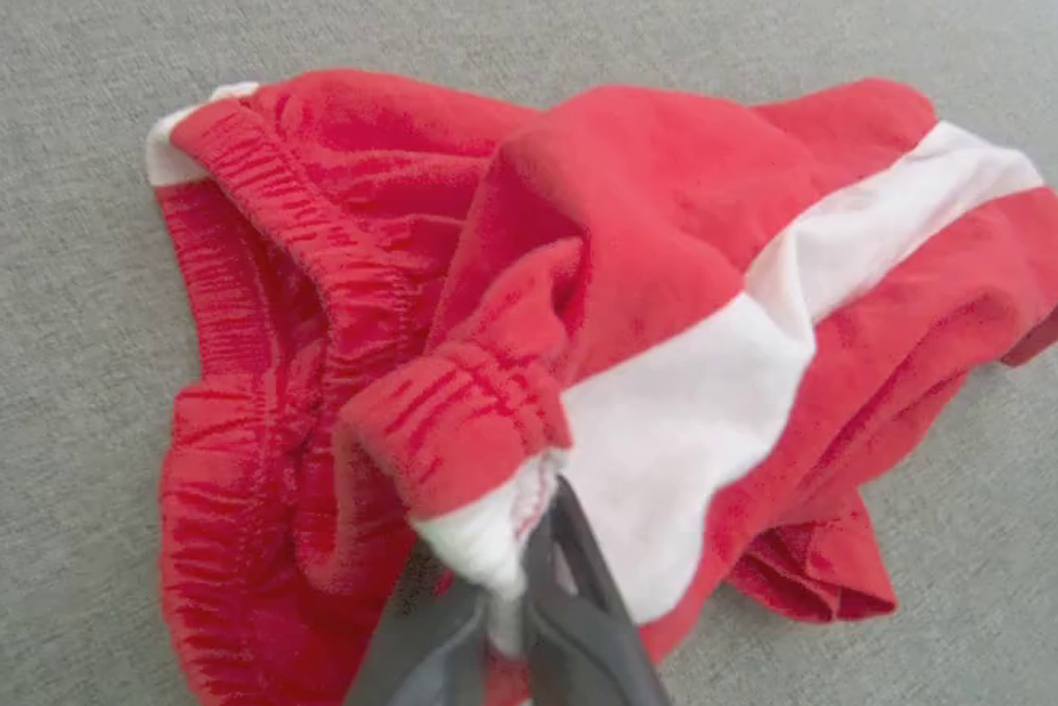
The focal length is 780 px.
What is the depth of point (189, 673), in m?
0.14
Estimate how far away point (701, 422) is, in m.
0.12
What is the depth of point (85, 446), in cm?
15.2
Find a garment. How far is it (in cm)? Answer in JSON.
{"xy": [672, 245], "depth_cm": 11.6}
